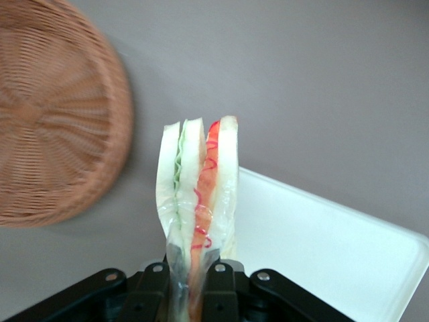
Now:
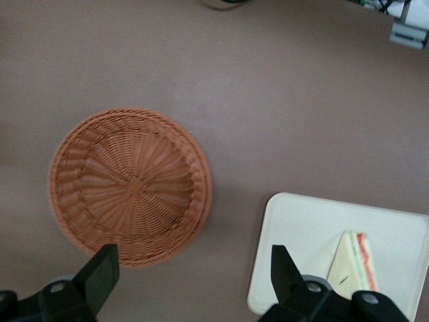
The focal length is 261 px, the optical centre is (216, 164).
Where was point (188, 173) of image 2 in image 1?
[107, 110]
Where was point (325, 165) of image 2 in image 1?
[303, 140]
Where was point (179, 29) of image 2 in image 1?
out of view
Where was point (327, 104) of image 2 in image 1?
[323, 55]
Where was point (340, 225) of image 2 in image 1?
[306, 225]
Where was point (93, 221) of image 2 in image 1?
out of view
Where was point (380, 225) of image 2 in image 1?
[359, 237]
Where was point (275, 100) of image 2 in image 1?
[252, 33]
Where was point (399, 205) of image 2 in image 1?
[390, 216]
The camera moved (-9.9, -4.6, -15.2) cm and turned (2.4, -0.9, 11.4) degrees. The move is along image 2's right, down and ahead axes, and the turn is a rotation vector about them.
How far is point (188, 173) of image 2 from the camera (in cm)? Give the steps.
Same point in image 1: (107, 110)
Lens distortion: small
Without the rotation = (107, 110) rotated by (-2.4, 0.9, -11.4) degrees = (105, 143)
Disparity in x = 105 - 188 = -83 px
Pixels from centre = 105 - 216 = -111 px
Depth = (focal length * move right - pixels from centre * move ahead) / disparity = (261 * (-9.9) - (-111) * (-15.2)) / (-83) = (-2583.9 - 1687.2) / (-83) = -4271.1 / (-83) = 51.5 cm
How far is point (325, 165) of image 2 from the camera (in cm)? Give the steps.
Same point in image 1: (303, 140)
Lens distortion: small
Without the rotation = (303, 140) rotated by (-2.4, 0.9, -11.4) degrees = (302, 134)
Disparity in y = 134 - 165 = -31 px
Pixels from centre = 134 - 164 = -30 px
Depth = (focal length * move down - pixels from centre * move ahead) / disparity = (261 * (-4.6) - (-30) * (-15.2)) / (-31) = (-1200.6 - 456) / (-31) = -1656.6 / (-31) = 53.4 cm
